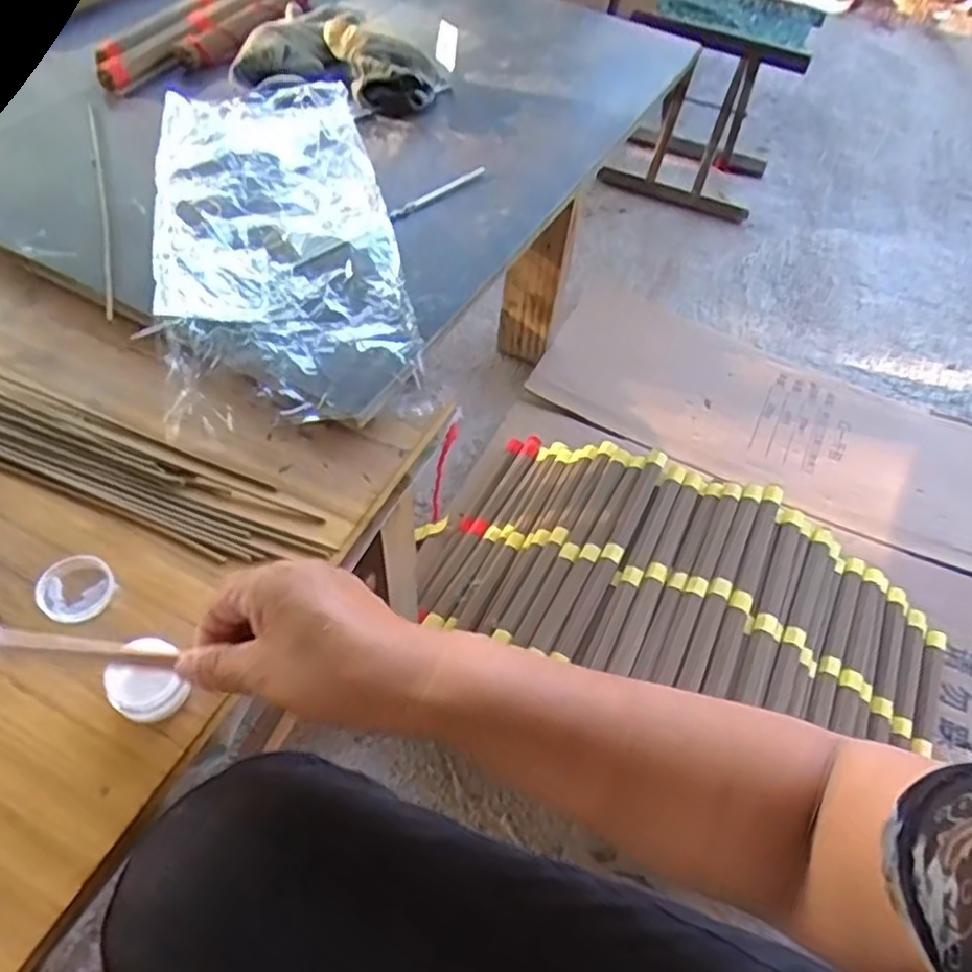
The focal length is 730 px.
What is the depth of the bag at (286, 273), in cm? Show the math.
Opposite edges: (303, 83), (303, 423)
Real span: about 26.6 cm
Span in the image = 423 - 83 = 340 px
Depth = focal length * real span / span in the image = 730 * 26.6 / 340 = 57.1 cm
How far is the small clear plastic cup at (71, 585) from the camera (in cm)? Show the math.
Opposite edges: (34, 588), (116, 588)
Real span: about 4.5 cm
Span in the image = 116 - 34 = 82 px
Depth = focal length * real span / span in the image = 730 * 4.5 / 82 = 40.1 cm
